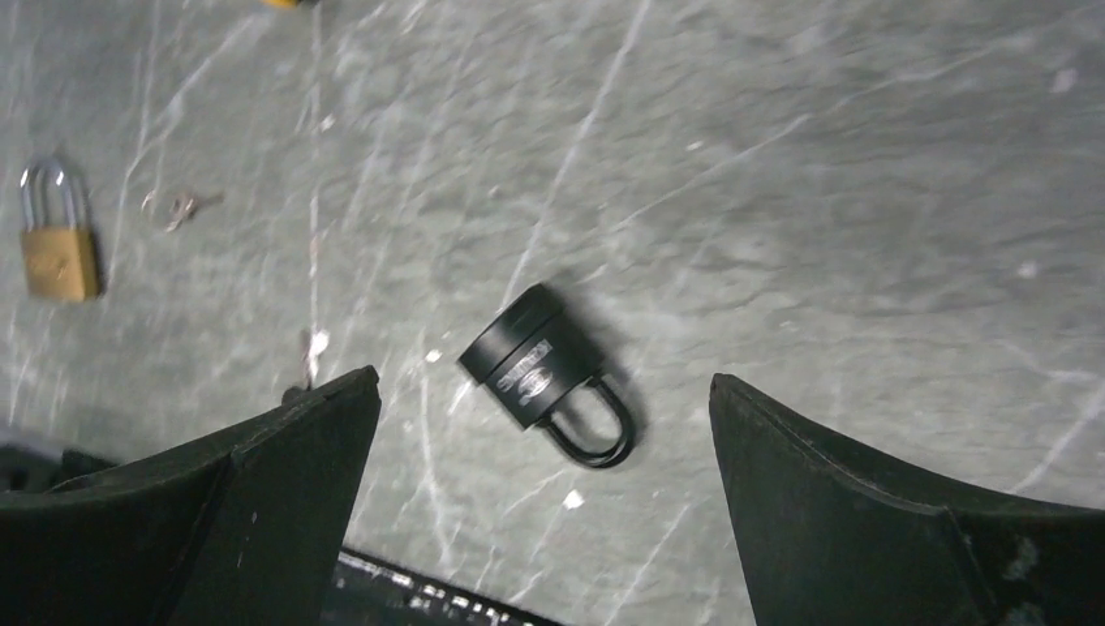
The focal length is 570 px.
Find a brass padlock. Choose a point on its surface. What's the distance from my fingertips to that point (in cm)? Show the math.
Where the fingertips would meet: pixel (540, 381), depth ≈ 14.9 cm
Brass padlock: pixel (59, 253), depth ≈ 39.2 cm
Ahead = object depth − fingertip depth = 39.2 − 14.9 = 24.3 cm
Right of the fingertips ≈ -34.8 cm
Down from the fingertips ≈ -5.8 cm
Straight-line distance = √(ahead² + right² + down²) = √(24.3² + (-34.8)² + (-5.8)²) = 42.8 cm
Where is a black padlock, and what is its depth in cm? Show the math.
Location: (530, 357)
Edge pixels: (497, 318), (629, 451)
Size in pixels = √((629 − 497)² + (451 − 318)²) = 187 px
True size ≈ 8.7 cm
Distance from the camera = focal length × true size ÷ size in pixels = 570 × 8.7 ÷ 187 = 26.5 cm
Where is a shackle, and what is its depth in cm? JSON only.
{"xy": [47, 166], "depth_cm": 40.4}
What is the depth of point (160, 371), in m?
0.394
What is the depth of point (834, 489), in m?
0.079
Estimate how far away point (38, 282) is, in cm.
40.5
